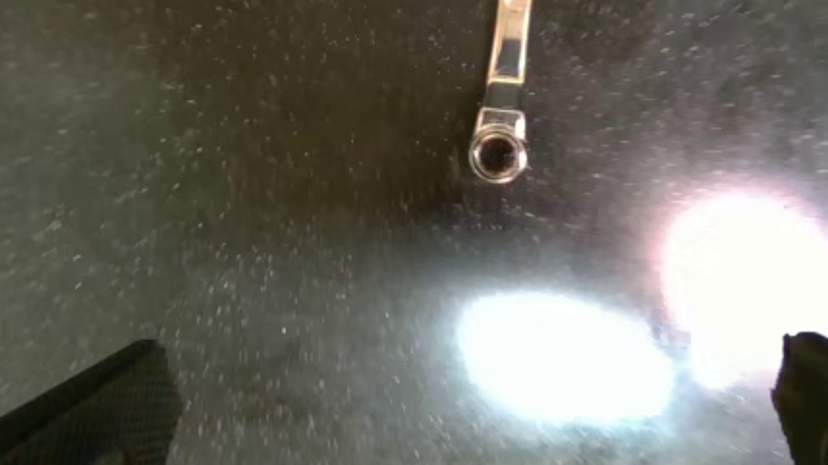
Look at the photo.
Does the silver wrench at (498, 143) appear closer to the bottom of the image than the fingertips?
no
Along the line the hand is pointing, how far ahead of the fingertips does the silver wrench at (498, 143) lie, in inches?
4.7
